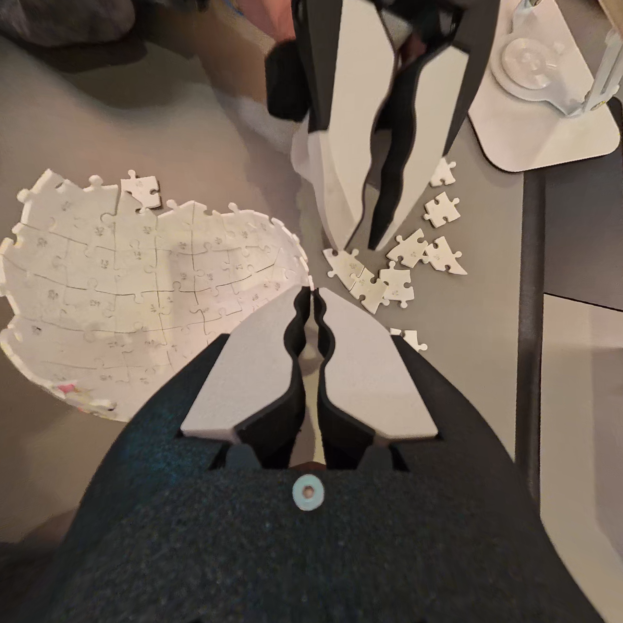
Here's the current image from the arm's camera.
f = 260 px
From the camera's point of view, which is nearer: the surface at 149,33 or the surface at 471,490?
the surface at 471,490
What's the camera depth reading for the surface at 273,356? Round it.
3 inches
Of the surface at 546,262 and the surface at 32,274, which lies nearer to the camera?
the surface at 32,274
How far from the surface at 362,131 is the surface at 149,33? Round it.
11 inches
